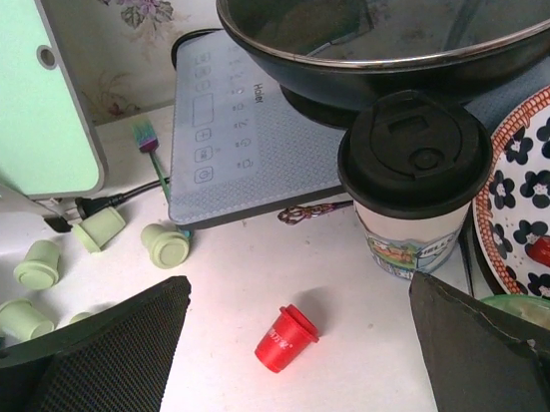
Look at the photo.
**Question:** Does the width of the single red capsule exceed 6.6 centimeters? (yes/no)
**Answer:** no

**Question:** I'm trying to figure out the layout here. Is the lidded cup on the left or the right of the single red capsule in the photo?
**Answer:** right

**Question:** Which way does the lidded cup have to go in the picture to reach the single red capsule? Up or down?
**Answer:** down

